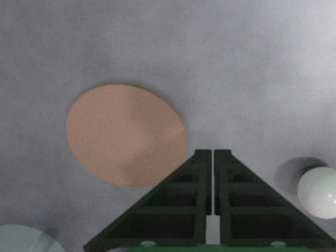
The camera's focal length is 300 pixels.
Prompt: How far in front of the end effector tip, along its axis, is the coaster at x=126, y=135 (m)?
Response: 0.088 meters

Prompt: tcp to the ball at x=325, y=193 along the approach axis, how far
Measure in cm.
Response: 5.2 centimeters

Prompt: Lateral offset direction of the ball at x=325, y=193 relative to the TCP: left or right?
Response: right

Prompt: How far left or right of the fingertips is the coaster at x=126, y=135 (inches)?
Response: left 2.7 inches

